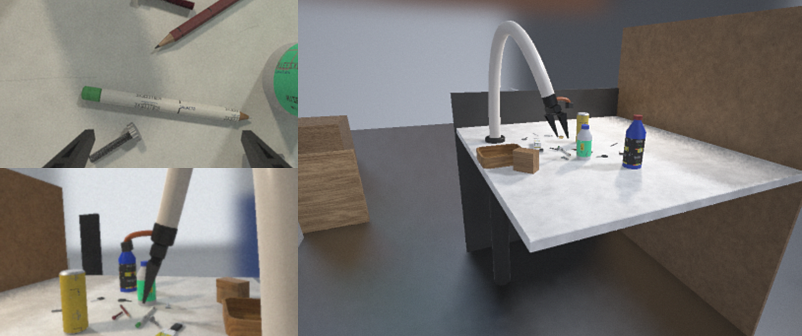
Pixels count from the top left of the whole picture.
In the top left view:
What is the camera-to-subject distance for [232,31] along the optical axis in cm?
17.0

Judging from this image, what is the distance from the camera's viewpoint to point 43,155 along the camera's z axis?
17.0 cm

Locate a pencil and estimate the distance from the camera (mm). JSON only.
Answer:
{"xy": [212, 11], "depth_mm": 160}

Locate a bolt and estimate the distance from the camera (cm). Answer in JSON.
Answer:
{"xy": [117, 142], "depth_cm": 16.3}

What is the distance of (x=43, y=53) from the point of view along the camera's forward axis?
0.16m

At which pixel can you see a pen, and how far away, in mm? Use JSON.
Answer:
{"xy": [161, 104], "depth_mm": 162}

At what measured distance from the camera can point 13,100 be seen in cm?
16.4

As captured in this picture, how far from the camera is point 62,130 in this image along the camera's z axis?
169mm

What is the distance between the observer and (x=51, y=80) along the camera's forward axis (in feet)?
0.54

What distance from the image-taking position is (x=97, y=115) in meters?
0.17

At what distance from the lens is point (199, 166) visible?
179mm

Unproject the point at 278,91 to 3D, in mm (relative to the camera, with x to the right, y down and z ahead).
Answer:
(92, 6, 155)
